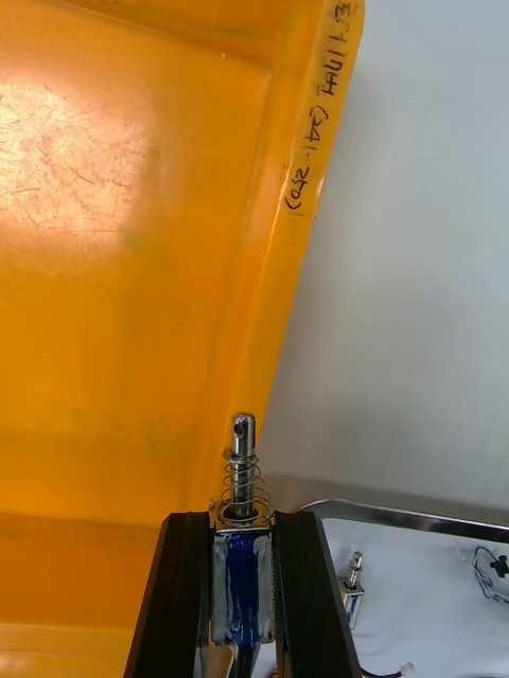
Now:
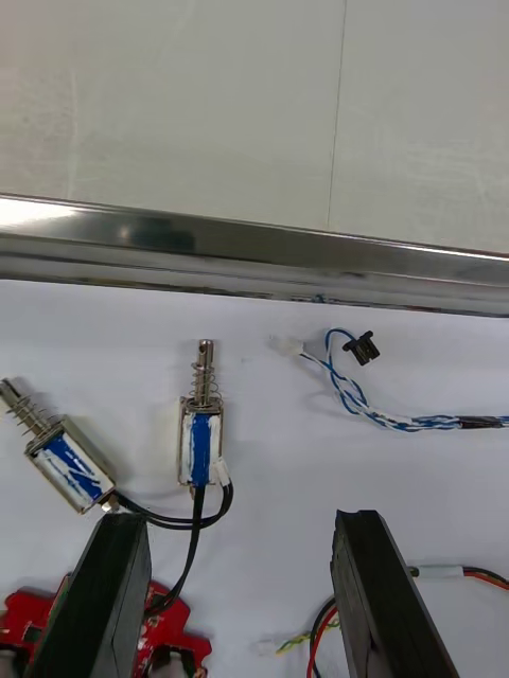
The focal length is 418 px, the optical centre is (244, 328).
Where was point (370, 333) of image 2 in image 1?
[506, 556]
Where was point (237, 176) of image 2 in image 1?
[450, 463]
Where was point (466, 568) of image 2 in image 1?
out of view
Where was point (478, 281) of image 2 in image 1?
out of view
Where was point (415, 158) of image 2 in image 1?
out of view
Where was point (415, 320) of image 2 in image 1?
out of view
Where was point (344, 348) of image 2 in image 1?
[490, 564]
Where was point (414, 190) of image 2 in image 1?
out of view
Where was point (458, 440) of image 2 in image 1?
out of view
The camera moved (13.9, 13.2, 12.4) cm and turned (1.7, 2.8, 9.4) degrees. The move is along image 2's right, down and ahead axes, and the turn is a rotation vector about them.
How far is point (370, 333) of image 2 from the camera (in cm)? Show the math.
In image 1: (506, 556)
Lens distortion: small
Corrected for the turn = (506, 556) rotated by (-1.7, -2.8, -9.4) degrees = (516, 521)
Parallax in y = 521 − 333 = 188 px
Pixels from centre = 521 − 328 = 193 px
Depth = (focal length × move down − pixels from centre × move ahead) ÷ parallax = (418 × 13.2 − 193 × 12.4) ÷ 188 = (5517.6 − 2393.2) ÷ 188 = 3124.4 ÷ 188 = 16.6 cm
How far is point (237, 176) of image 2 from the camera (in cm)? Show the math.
In image 1: (450, 463)
Lens distortion: small
Corrected for the turn = (450, 463) rotated by (-1.7, -2.8, -9.4) degrees = (447, 440)
Parallax in y = 440 − 176 = 264 px
Pixels from centre = 440 − 328 = 112 px
Depth = (focal length × move down − pixels from centre × move ahead) ÷ parallax = (418 × 13.2 − 112 × 12.4) ÷ 264 = (5517.6 − 1388.8) ÷ 264 = 4128.8 ÷ 264 = 15.6 cm
